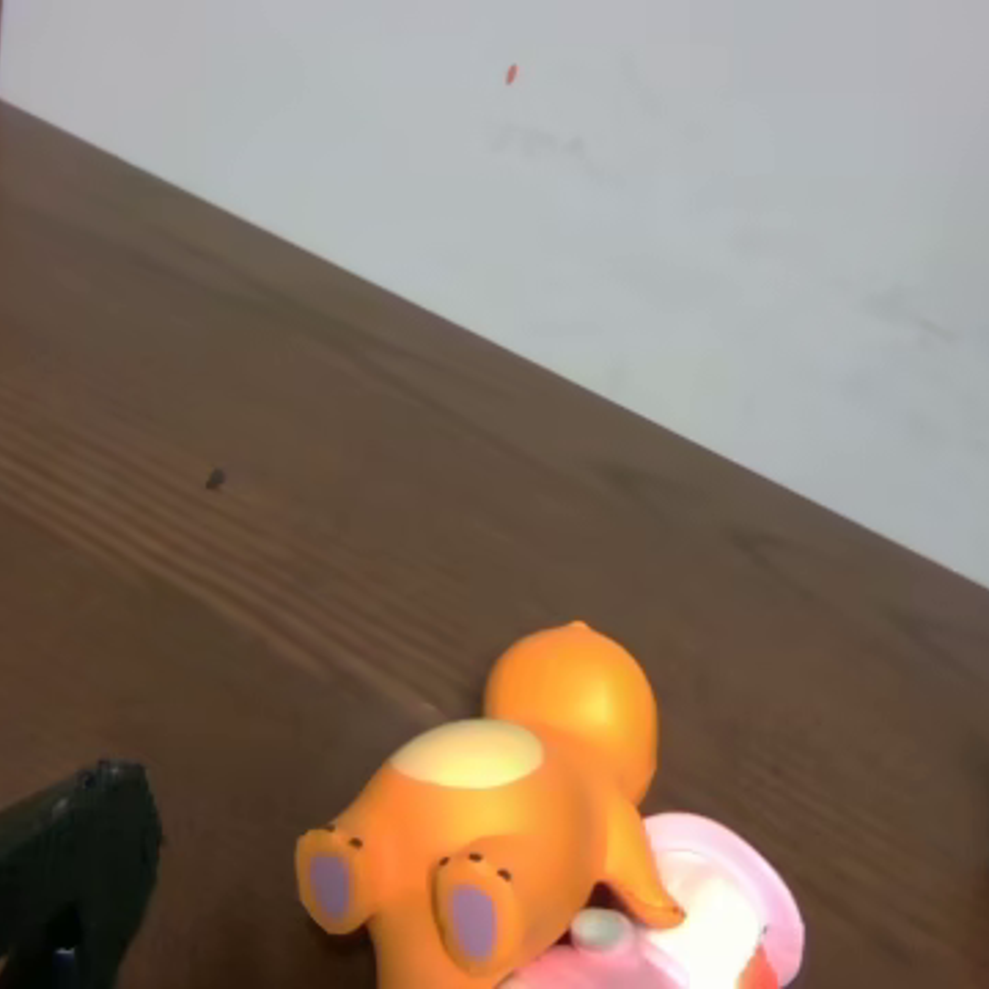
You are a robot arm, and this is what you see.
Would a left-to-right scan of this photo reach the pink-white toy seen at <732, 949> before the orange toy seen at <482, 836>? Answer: No
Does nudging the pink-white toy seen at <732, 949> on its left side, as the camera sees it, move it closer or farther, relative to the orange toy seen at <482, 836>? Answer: Farther
